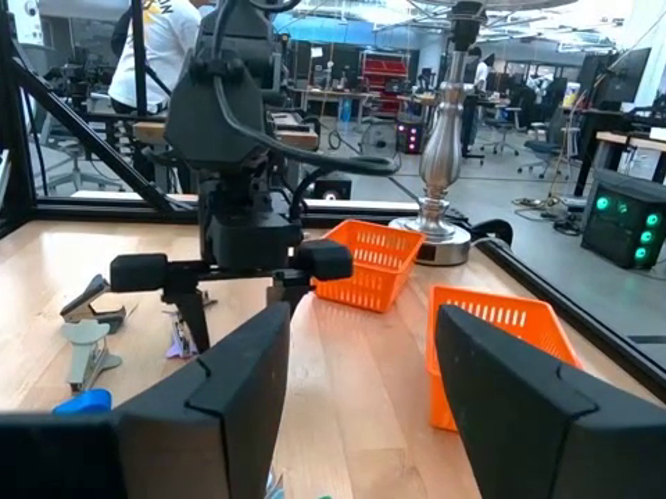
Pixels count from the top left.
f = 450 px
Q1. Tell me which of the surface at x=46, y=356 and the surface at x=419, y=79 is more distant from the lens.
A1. The surface at x=419, y=79, it's more distant.

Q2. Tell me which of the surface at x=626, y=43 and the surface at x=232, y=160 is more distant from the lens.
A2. The surface at x=626, y=43, it's more distant.

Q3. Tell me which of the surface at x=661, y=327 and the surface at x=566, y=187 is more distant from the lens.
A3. The surface at x=566, y=187, it's more distant.

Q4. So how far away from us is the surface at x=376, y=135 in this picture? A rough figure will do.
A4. Looks like 4.3 metres.

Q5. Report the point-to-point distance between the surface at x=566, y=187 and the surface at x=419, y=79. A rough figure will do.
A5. roughly 1.6 metres

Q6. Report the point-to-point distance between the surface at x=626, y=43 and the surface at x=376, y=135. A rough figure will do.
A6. About 2.1 metres, straight-line.

